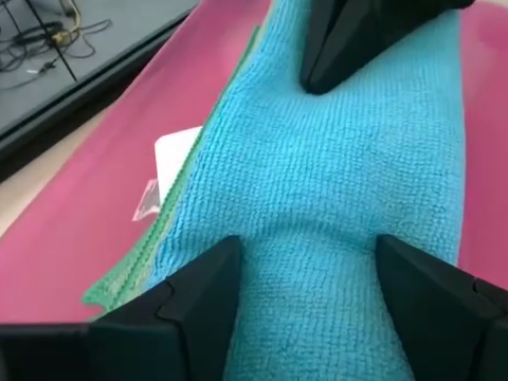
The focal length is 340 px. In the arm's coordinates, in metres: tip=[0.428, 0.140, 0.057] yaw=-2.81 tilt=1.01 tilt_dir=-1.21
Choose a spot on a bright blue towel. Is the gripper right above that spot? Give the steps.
Bright blue towel: pixel (340, 168)
Spot straight below the gripper: (310, 253)
Offset right in the image ≈ 0.011 m
Offset up in the image ≈ 0.027 m
Image right, in the arm's axes = (cos(yaw), sin(yaw)) = (cos(-2.81), sin(-2.81)) = (-0.946, -0.326)
Image up, in the arm's axes = (-sin(yaw), cos(yaw)) = (0.326, -0.946)
Move = offset right * image right + offset up * image up = 0.011 * (-0.946, -0.326) + 0.027 * (0.326, -0.946) = (-0.002, -0.029) m
New position = tip + move = (0.428, 0.140) + (-0.002, -0.029) = (0.426, 0.111) m
Distance to move = sqrt((-0.002)^2 + (-0.029)^2) = 0.029 m
Lined up (within 0.02 m)? 0.029 >= 0.02, so no
